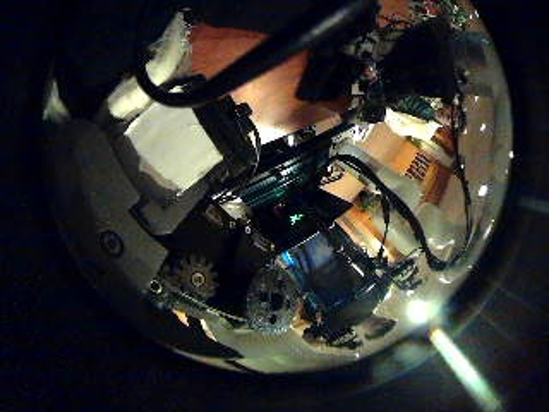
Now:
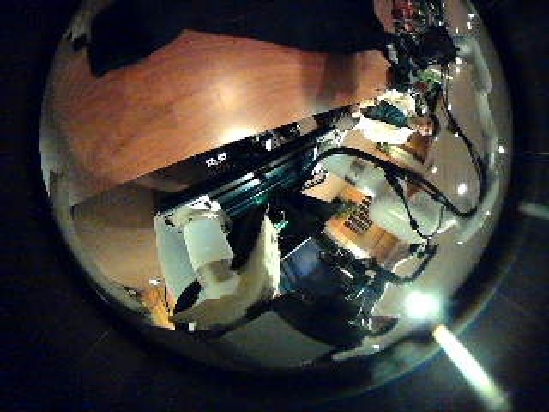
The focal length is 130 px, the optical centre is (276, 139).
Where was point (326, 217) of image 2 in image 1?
[335, 214]
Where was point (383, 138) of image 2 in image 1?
[411, 131]
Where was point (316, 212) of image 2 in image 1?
[327, 208]
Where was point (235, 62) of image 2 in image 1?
[239, 91]
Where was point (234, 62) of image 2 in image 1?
[238, 92]
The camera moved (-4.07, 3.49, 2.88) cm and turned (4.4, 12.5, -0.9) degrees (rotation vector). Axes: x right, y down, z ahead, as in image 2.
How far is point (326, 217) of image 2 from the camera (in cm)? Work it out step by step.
Same point in image 1: (335, 214)
Lens distortion: too large to triangulate
Depth by eye ≈ 34.5 cm
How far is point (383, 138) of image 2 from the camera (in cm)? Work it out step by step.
Same point in image 1: (411, 131)
Lens distortion: too large to triangulate
Depth by eye ≈ 93.0 cm
